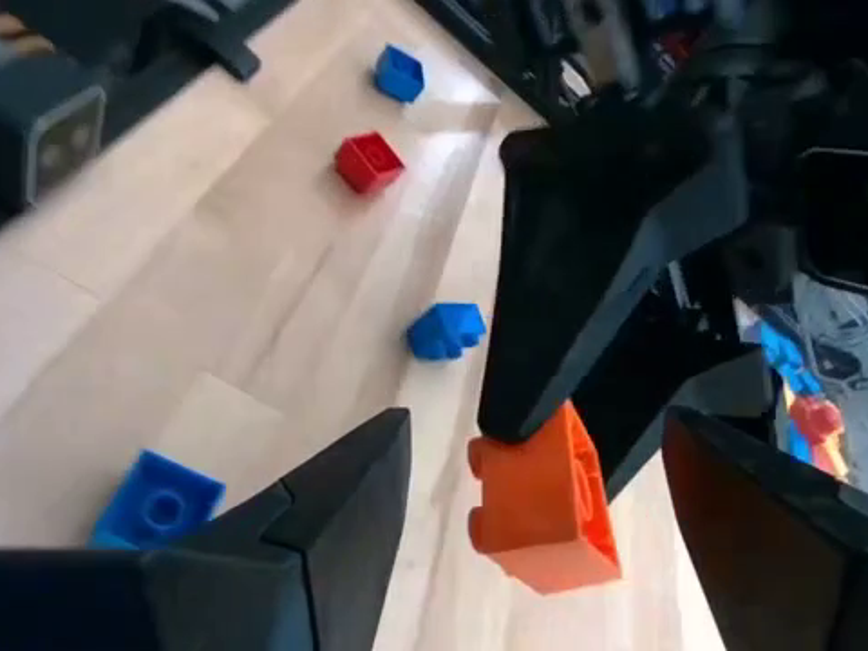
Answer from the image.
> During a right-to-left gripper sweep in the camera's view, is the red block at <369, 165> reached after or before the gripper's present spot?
After.
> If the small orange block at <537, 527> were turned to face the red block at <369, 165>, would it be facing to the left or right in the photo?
Left.
